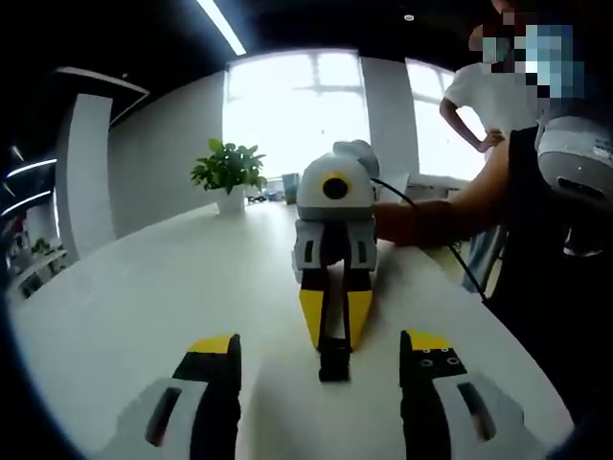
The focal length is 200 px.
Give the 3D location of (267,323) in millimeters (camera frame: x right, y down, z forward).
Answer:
(-46, 81, 182)

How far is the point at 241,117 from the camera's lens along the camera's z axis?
2018 millimetres

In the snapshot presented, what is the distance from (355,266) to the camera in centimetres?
17.7

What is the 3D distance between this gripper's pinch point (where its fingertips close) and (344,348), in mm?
41

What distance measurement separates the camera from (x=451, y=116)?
644 millimetres

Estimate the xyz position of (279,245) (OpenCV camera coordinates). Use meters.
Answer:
(-0.072, 0.011, 0.398)

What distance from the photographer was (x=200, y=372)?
62 millimetres

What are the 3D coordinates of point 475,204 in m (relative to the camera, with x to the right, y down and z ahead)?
(0.291, -0.065, 0.280)

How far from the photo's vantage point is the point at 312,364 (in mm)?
134

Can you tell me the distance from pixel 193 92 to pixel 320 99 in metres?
1.645

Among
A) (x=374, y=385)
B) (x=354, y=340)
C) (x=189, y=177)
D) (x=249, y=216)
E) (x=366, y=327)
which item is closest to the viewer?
(x=374, y=385)

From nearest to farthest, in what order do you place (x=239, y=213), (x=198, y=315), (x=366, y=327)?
(x=366, y=327) → (x=198, y=315) → (x=239, y=213)

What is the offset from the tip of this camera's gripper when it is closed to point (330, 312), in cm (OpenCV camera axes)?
(1.8, 2.2, 7.0)

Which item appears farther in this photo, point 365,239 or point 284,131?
point 284,131

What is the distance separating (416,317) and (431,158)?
2568mm

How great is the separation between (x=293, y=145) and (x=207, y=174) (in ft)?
5.164

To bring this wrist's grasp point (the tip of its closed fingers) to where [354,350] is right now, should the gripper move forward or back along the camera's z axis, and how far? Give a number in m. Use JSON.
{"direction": "forward", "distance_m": 0.020}

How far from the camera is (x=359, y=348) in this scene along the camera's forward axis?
0.146 metres

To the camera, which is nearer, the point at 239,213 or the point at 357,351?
the point at 357,351

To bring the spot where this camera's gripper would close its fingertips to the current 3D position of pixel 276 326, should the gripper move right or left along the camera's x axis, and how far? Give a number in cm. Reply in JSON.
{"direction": "left", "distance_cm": 3.5}

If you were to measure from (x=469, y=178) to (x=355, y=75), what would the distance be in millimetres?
2025

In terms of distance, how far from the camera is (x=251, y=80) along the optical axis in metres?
1.855

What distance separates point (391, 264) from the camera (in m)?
0.282

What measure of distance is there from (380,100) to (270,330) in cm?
256.2

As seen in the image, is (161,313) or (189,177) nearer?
(161,313)

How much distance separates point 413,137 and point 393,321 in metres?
2.501

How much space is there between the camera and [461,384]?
45mm
